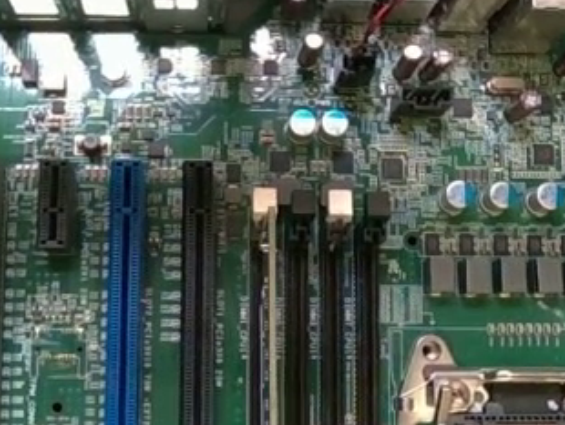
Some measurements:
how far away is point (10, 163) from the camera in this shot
Approximately 20.9 centimeters.

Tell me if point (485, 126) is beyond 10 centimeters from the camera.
Yes.

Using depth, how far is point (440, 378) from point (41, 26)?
Approximately 15.7 centimeters.

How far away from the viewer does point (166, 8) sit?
Approximately 21.0 centimeters.

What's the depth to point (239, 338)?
Approximately 20.5 centimeters.

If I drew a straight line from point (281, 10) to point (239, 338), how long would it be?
Approximately 10.1 centimeters.

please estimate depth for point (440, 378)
Approximately 20.7 centimeters.

